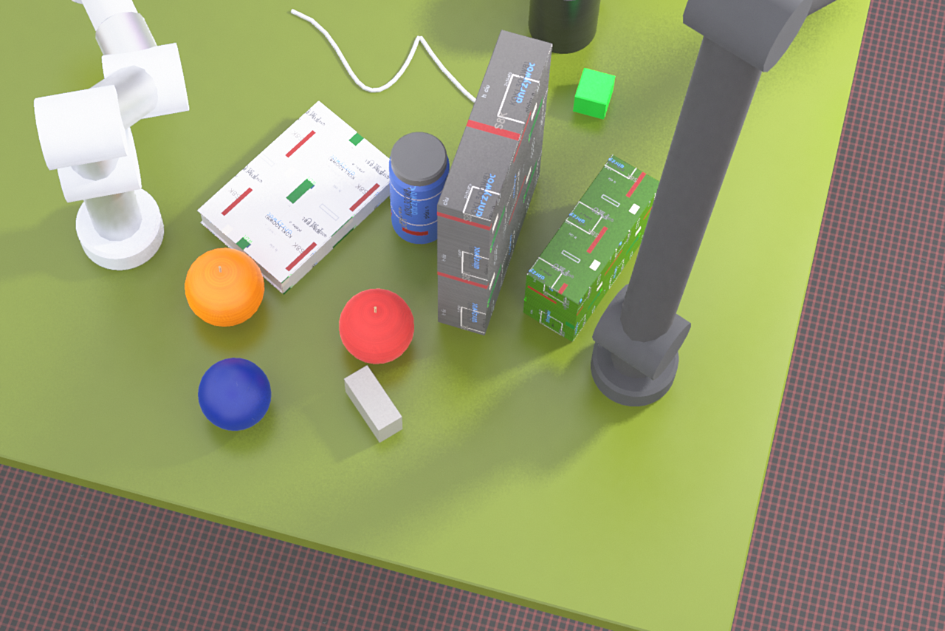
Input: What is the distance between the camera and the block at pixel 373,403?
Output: 6.2 feet
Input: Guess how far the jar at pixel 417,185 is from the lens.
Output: 6.2 feet
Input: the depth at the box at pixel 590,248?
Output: 6.2 feet
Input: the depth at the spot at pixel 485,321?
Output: 6.3 feet
